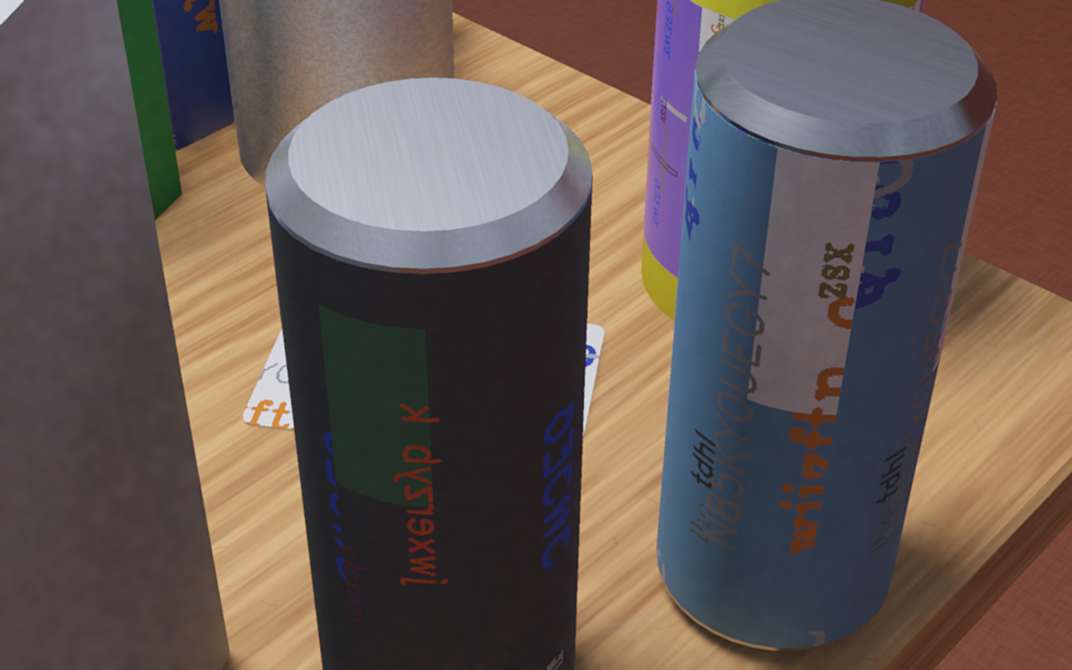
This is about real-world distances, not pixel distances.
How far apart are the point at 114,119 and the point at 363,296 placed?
0.050 m

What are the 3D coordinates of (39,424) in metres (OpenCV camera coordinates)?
(-0.075, 0.014, 0.243)

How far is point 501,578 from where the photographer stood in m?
0.288

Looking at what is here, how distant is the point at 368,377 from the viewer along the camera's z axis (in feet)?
0.841

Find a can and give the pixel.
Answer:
(812,309)

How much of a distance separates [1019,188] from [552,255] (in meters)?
1.486

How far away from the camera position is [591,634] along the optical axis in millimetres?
354

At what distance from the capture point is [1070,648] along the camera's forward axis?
3.874ft

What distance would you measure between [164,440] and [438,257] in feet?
0.268

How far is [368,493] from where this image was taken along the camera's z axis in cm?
27.4

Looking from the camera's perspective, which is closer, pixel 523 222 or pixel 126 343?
pixel 523 222

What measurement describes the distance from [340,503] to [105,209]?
6.5 cm

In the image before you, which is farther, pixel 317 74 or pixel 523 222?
pixel 317 74

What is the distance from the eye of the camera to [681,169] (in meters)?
0.409

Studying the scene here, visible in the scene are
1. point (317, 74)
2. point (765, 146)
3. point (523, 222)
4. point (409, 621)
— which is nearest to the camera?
point (523, 222)

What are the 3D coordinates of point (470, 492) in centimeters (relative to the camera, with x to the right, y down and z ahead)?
(-1.1, 2.7, 27.2)

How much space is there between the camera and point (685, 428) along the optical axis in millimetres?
325

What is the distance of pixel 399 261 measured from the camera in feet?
0.790
